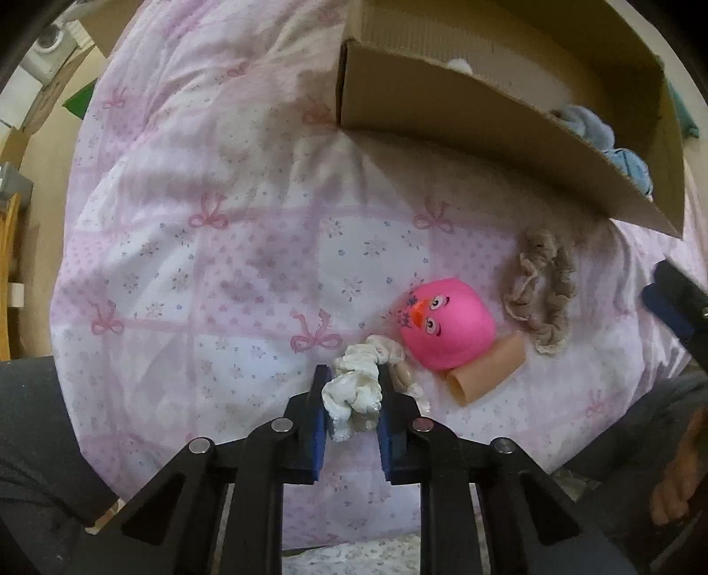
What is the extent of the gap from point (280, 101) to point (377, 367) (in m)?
0.151

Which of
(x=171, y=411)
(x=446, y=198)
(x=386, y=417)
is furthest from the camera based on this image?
(x=446, y=198)

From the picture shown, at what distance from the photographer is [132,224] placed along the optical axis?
117 mm

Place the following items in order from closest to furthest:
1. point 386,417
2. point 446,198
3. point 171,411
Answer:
point 386,417 → point 171,411 → point 446,198

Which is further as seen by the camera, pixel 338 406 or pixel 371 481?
pixel 371 481

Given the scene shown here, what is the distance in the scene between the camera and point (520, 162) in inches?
5.08

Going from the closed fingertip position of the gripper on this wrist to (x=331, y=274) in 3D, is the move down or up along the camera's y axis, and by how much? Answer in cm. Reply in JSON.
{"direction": "up", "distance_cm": 4.7}

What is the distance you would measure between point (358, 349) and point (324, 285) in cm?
3.6

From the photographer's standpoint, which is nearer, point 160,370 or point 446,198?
point 160,370

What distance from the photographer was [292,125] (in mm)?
127

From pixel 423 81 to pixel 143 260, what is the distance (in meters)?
0.158

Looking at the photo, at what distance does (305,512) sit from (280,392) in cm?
6.9

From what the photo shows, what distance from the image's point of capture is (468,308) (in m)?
0.105

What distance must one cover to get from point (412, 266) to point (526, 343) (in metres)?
0.091

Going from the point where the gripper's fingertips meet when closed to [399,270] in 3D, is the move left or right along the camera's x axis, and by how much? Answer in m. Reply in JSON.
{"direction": "right", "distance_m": 0.025}

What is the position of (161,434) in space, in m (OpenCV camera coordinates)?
(-0.104, 0.074, 0.109)

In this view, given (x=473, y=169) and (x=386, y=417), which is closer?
(x=386, y=417)

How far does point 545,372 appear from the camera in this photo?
0.462ft

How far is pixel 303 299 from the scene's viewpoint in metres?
0.131

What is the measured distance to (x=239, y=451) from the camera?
7.0 centimetres

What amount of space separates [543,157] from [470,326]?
104mm

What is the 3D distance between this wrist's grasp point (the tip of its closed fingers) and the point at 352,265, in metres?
0.052

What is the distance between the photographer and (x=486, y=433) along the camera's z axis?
0.127 metres

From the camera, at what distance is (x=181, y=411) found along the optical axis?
114 mm

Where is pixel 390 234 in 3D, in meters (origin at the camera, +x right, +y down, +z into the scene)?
(0.021, -0.034, 0.136)

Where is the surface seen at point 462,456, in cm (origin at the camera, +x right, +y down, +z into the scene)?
(3.2, 4.4, 6.3)

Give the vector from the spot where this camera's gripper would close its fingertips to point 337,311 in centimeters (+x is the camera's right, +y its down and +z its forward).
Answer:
(-0.6, -2.9, 0.1)
